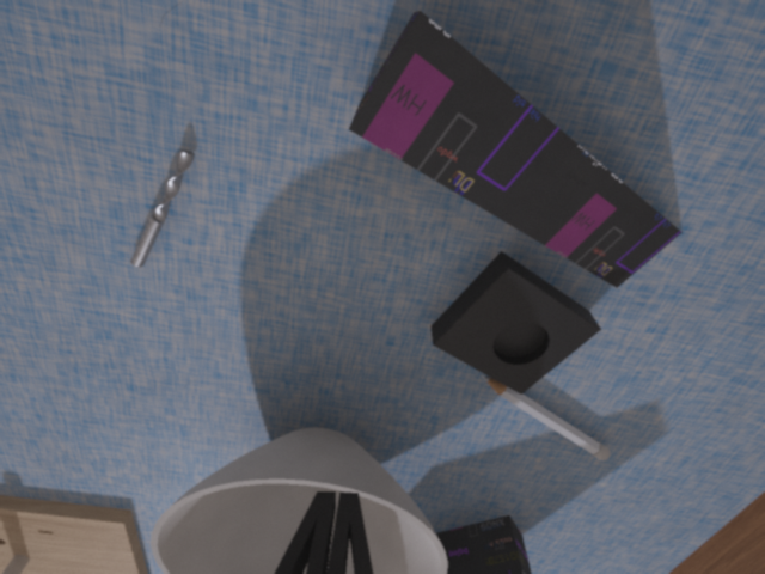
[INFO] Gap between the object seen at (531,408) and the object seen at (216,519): 3.2 inches
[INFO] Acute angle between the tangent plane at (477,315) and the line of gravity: 90°
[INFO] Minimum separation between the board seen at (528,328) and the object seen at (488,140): 0.7 inches
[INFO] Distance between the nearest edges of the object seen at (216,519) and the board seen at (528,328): 3.1 inches
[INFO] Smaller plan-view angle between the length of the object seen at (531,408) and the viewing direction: 55°
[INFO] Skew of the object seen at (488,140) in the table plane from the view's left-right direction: 34°
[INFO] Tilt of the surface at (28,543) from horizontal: 0°
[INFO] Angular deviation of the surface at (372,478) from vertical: 31°
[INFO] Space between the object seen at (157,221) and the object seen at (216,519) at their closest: 4.7 inches
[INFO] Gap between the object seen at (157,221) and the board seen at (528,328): 6.0 inches
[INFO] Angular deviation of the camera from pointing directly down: 32°
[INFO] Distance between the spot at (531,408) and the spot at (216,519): 8.8 inches
